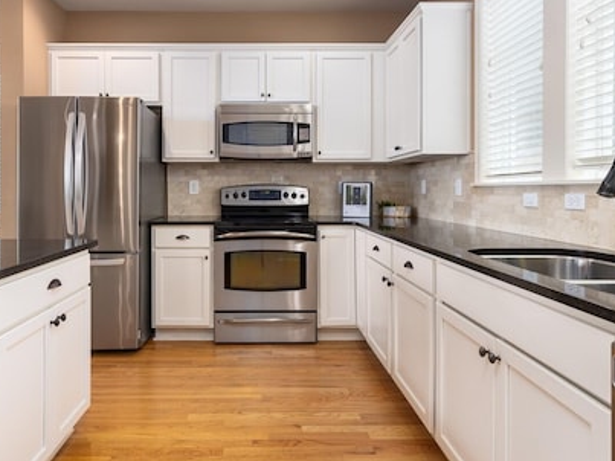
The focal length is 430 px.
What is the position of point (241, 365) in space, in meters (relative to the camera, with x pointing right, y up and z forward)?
(-0.46, -0.90, 2.92)

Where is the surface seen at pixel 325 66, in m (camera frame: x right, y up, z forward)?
(0.13, 1.39, 3.61)

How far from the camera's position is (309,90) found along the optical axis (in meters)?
3.60

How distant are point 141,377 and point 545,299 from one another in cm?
233

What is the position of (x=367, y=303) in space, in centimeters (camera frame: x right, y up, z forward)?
(40, -51, 320)

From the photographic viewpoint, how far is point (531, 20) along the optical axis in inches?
89.6

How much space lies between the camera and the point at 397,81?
327 centimetres

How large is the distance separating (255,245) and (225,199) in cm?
68

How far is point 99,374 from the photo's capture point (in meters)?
2.67

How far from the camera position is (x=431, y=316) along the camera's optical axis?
1.97 m

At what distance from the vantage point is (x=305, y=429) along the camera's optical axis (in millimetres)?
2176

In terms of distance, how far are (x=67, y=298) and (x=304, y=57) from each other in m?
2.74

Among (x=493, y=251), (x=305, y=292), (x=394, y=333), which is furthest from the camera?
(x=305, y=292)

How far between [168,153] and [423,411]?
2.63 m

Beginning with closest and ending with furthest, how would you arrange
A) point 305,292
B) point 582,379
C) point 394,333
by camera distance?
point 582,379
point 394,333
point 305,292

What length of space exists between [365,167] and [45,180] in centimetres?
267

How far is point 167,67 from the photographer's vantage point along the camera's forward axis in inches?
134

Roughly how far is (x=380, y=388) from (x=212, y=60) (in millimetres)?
2747

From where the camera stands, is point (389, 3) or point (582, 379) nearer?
point (582, 379)

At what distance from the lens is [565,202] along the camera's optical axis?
206 centimetres

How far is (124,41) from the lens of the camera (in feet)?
11.8

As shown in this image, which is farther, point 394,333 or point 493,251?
point 394,333

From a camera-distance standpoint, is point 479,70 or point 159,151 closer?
point 479,70
